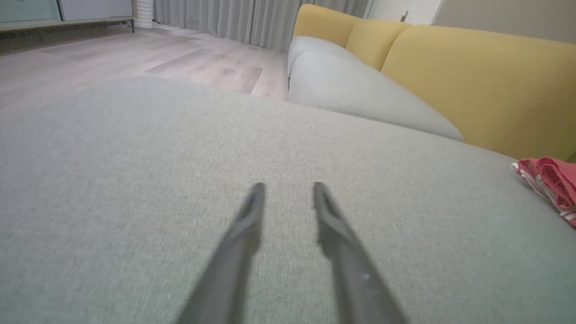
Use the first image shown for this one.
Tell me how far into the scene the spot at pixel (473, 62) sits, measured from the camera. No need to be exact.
roughly 0.80 m
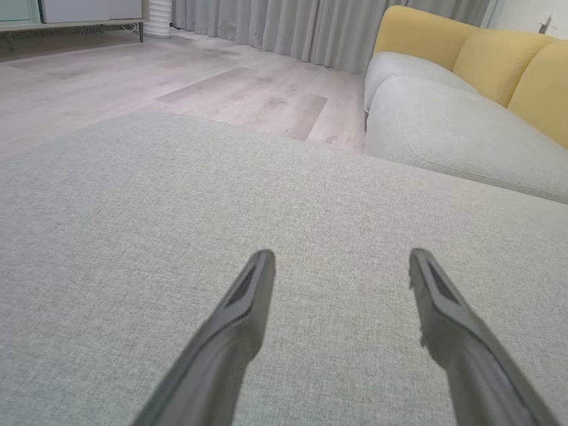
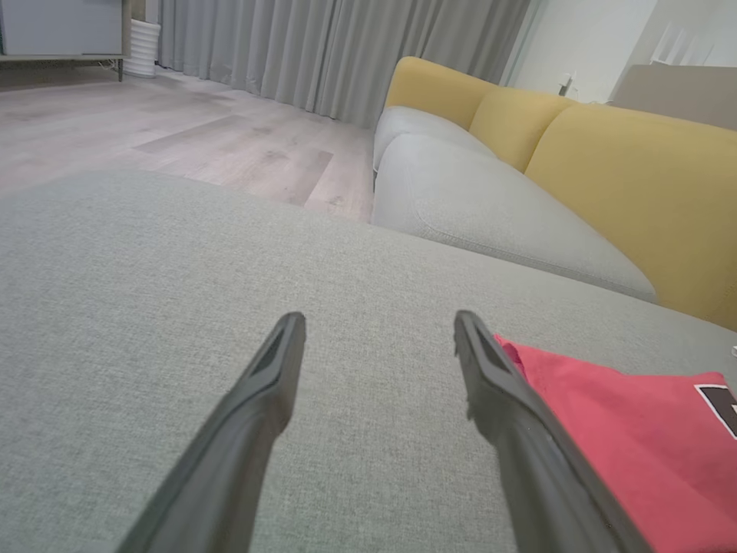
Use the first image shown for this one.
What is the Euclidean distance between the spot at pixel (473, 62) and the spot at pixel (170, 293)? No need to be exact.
roughly 1.14 m
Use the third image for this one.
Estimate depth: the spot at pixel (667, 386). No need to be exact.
roughly 0.24 m
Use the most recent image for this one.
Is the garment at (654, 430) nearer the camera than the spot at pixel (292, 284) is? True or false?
true
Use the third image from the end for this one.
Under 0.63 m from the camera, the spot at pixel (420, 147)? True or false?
true
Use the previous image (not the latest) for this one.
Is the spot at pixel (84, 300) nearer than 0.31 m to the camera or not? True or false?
true
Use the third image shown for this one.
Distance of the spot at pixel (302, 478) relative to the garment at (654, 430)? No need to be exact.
roughly 0.21 m
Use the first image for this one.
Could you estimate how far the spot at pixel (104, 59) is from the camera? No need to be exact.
roughly 1.50 m
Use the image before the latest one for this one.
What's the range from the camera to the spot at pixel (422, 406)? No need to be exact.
roughly 0.17 m
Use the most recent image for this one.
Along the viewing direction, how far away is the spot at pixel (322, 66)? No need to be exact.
roughly 3.46 m
